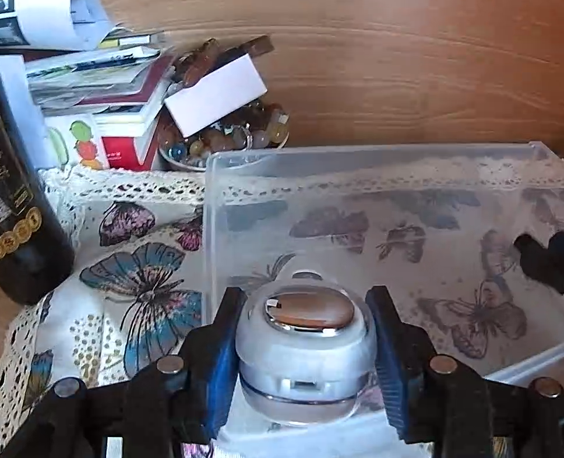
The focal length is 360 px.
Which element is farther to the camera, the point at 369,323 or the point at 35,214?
the point at 35,214

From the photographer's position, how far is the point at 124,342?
0.604 ft

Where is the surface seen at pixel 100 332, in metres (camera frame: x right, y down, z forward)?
(-0.108, 0.062, 0.187)

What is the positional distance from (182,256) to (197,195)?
46mm

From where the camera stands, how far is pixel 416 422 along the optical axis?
6.5 centimetres

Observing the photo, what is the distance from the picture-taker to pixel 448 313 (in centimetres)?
20.2

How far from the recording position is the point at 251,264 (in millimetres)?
233

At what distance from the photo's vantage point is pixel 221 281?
22.1 cm

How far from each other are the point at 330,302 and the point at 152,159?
197mm

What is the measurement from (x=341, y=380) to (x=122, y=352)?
0.142 metres

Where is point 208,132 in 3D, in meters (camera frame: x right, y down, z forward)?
(-0.056, -0.072, 0.261)

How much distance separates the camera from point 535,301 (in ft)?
0.662

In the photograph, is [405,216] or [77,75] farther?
[405,216]

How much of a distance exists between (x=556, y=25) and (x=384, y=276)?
35.1 cm

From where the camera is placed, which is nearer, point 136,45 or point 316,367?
point 316,367

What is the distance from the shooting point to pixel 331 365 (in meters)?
0.090

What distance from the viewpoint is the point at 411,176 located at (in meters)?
0.297

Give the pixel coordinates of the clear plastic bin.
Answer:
(366, 162)
